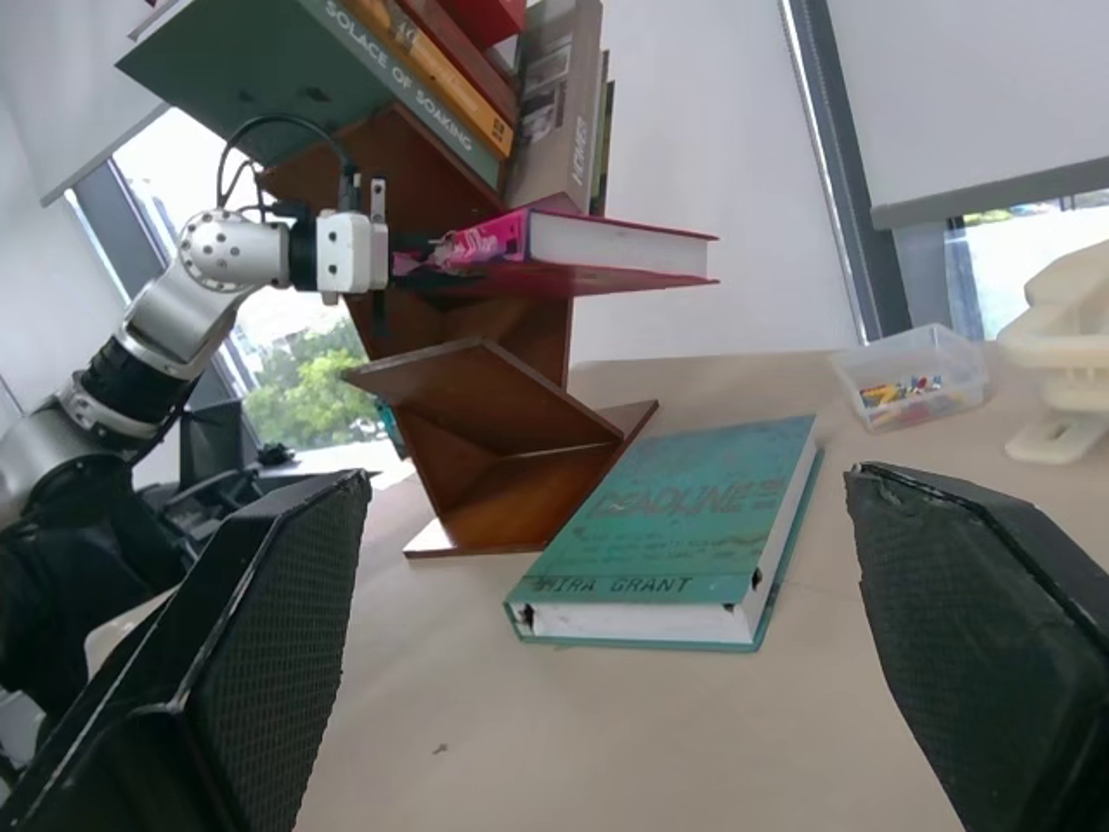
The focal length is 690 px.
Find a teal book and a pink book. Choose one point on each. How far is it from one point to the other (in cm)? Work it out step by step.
Teal book: pixel (671, 559), depth ≈ 41.7 cm
Pink book: pixel (525, 252), depth ≈ 40.5 cm
Offset across the image ≈ 20.4 cm
Depth offset = 41.7 - 40.5 = 1.2 cm
Total distance = sqrt(offset across the image^2 + depth offset^2) = sqrt(20.4^2 + 1.2^2) = 20.4 cm
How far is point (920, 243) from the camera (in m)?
0.88
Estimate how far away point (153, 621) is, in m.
0.07
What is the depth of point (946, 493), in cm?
8.0
